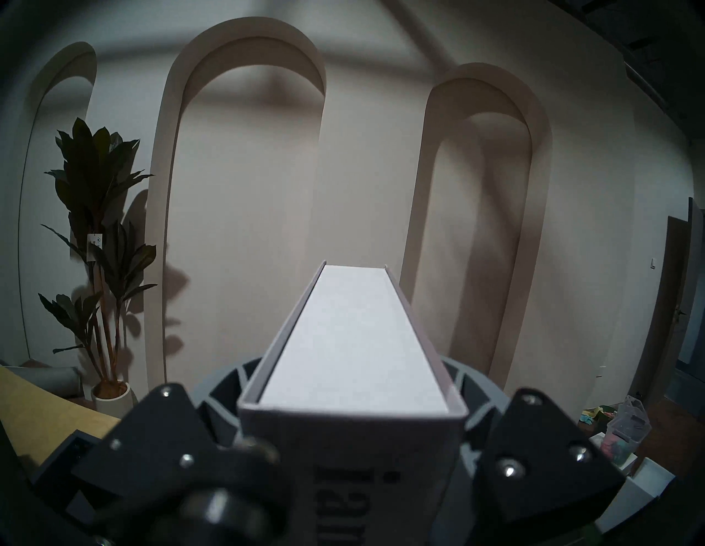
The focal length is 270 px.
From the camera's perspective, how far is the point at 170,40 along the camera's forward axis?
1.049m

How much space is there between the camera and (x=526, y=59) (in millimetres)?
1234

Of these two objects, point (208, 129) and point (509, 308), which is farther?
point (509, 308)

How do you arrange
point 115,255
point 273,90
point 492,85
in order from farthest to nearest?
1. point 492,85
2. point 273,90
3. point 115,255

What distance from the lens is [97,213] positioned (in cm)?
102.1

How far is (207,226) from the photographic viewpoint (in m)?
1.413

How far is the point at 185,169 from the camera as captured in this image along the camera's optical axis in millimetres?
1354

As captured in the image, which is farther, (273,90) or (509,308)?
(509,308)

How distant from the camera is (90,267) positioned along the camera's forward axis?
107.8 cm

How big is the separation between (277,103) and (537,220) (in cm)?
158.8

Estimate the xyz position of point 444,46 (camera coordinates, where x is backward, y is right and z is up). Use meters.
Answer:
(-1.193, 0.494, 1.173)

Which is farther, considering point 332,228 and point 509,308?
point 509,308

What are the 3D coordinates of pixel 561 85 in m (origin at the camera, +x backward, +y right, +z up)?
(-1.274, 1.269, 1.127)

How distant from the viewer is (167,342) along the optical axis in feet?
4.903

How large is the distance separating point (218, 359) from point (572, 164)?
2.389 meters

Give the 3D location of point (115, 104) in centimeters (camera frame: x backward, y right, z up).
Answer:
(-107.2, -118.3, 86.2)

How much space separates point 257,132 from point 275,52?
1.534 ft

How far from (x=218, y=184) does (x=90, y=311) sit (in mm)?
880

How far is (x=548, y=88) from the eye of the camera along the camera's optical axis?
4.171 feet

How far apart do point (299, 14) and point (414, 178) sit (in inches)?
39.64

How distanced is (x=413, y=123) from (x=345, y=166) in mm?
398

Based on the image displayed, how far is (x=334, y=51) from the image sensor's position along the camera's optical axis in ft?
3.792

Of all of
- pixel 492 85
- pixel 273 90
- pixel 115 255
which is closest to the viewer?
pixel 115 255
